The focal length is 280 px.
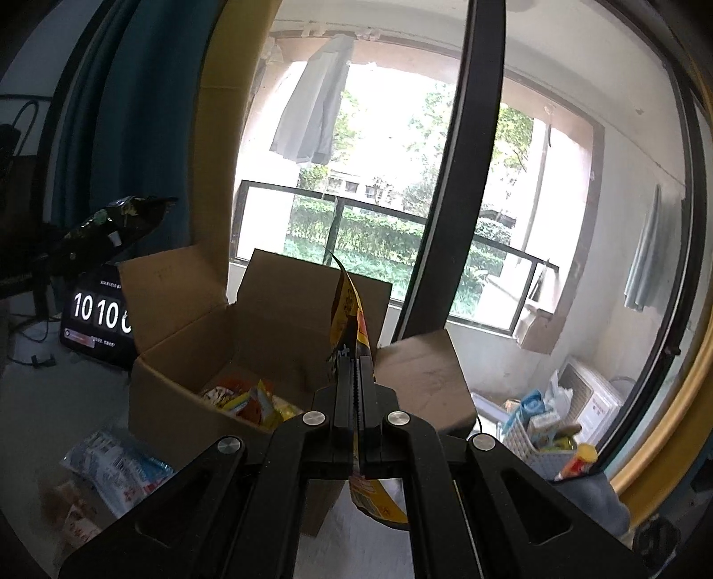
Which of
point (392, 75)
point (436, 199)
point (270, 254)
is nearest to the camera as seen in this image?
point (436, 199)

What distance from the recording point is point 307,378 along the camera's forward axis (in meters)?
0.47

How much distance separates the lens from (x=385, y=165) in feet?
5.57

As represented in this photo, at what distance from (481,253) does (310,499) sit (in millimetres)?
1962

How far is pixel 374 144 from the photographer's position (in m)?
1.66

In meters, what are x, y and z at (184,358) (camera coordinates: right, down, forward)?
(-0.248, 0.098, 0.341)

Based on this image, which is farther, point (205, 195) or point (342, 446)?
point (205, 195)

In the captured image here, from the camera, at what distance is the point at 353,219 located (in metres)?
1.84

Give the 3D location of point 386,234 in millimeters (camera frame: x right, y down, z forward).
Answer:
(229, -395, 1840)

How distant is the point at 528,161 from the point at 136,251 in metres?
2.37

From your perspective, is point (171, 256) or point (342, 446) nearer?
point (342, 446)

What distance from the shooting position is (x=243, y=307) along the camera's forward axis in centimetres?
46.5

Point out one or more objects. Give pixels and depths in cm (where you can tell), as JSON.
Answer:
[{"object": "clock", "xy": [96, 316]}, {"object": "black bag", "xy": [111, 227]}, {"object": "yellow snack bag", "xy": [345, 320], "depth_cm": 14.5}]

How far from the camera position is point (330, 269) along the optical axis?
1.580 ft

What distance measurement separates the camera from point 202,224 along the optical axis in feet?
1.25

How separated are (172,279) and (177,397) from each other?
17.9cm

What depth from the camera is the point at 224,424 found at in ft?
0.72

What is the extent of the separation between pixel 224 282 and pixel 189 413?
27.5 centimetres
